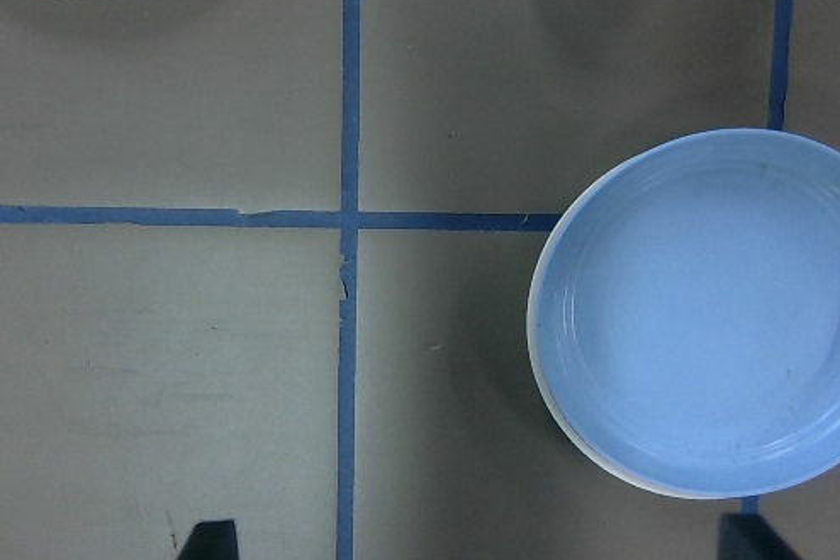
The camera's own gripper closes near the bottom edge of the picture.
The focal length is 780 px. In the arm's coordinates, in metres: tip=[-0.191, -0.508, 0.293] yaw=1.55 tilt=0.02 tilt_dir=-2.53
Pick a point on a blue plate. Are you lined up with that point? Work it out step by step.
Blue plate: at (730, 304)
Where the gripper would land: (440, 305)
Gap right in the picture ≈ 0.166 m
Gap up in the picture ≈ 0.000 m
Picture right, in the arm's axes = (cos(yaw), sin(yaw)) = (cos(1.55), sin(1.55)) = (0.021, 1.000)
Picture up, in the arm's axes = (-sin(yaw), cos(yaw)) = (-1.000, 0.021)
Move = gap right · picture right + gap up · picture up = 0.166 · (0.021, 1.000) + 0.000 · (-1.000, 0.021) = (0.003, 0.166) m
Goal = tip + move = (-0.191, -0.508) + (0.003, 0.166) = (-0.188, -0.342) m
Distance to move = √(0.003² + 0.166²) = 0.166 m
Lined up (within 0.02 m)? 0.166 ≥ 0.02, so no
